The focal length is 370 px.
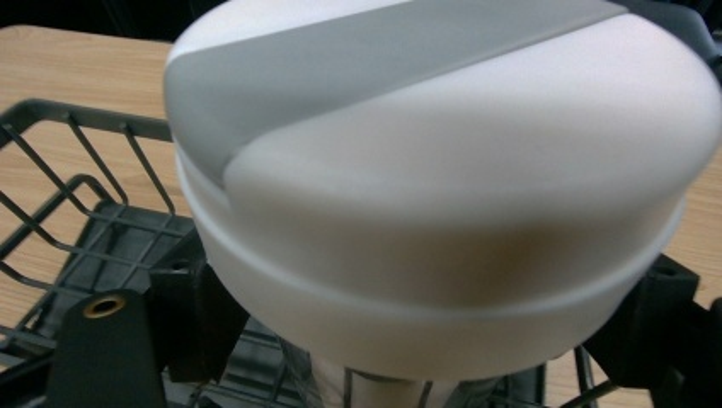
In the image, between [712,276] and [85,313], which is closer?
[85,313]

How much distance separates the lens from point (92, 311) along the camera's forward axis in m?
0.06

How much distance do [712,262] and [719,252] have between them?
0.01 metres

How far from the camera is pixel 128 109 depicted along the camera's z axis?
32.1 cm

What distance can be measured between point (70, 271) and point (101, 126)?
77 mm

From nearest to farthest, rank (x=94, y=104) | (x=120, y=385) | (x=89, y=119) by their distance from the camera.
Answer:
(x=120, y=385), (x=89, y=119), (x=94, y=104)

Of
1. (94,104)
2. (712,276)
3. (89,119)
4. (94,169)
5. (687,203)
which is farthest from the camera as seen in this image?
(94,104)

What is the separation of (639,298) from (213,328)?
8.0 centimetres

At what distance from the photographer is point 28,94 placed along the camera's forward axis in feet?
1.11

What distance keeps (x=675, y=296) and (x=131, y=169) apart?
305 mm

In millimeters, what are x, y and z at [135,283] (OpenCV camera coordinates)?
(-109, 38, 178)

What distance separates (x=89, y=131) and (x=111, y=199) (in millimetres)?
145

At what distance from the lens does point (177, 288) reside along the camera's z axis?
6.7 centimetres

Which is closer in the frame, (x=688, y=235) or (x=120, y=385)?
(x=120, y=385)

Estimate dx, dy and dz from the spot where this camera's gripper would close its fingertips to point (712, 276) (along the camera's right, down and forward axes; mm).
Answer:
(193, 35, 98)

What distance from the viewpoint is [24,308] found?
0.20m

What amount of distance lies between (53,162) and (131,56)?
6.27 inches

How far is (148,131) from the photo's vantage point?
0.15 m

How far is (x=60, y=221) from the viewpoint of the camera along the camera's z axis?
0.778ft

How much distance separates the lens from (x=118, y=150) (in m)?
0.28

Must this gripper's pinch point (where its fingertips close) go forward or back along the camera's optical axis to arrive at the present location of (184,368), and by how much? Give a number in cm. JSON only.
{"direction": "back", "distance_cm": 4.1}

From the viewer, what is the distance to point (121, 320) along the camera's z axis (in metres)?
0.06

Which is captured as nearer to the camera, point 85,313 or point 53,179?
point 85,313

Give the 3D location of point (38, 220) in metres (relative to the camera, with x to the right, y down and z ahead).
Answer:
(-0.144, 0.007, 0.165)

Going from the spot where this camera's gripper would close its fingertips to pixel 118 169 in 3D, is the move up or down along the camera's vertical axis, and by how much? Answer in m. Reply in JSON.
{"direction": "up", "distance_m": 0.032}

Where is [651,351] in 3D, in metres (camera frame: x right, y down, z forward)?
(0.055, 0.028, 0.069)

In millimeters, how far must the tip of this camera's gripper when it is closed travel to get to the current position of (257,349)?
101
